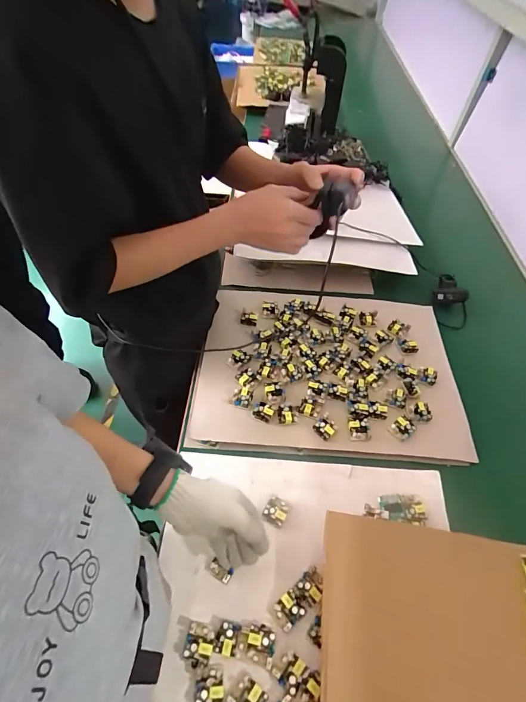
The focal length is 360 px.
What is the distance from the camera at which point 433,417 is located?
646mm

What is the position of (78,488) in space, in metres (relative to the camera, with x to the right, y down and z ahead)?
(-0.131, 0.098, 0.258)

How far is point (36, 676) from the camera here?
199 millimetres

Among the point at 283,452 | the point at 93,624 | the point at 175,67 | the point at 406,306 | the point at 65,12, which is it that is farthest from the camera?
the point at 406,306

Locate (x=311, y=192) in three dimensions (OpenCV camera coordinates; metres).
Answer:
(0.065, -0.212, 0.486)

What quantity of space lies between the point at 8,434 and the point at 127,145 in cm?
30.8

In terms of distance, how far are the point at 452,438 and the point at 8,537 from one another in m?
0.627

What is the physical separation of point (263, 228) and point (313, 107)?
1052mm

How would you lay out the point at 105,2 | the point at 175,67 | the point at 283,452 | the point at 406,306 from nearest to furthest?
the point at 105,2 → the point at 175,67 → the point at 283,452 → the point at 406,306

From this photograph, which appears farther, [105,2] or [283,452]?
[283,452]

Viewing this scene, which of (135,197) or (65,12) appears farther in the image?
(135,197)

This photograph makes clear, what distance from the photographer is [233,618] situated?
462 mm

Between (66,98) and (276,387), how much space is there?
1.555 ft

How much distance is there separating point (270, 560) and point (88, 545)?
0.320 meters

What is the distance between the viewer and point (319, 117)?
1.269 m

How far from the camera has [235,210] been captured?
1.472 ft

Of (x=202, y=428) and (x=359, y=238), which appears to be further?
(x=359, y=238)

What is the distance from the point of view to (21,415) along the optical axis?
9.27 inches

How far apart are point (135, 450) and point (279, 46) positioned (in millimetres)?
2249

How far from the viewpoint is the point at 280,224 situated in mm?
454

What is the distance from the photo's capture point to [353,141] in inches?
42.49

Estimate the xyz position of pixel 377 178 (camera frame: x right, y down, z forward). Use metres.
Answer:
(0.322, -0.485, 1.024)

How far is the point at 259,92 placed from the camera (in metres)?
1.502
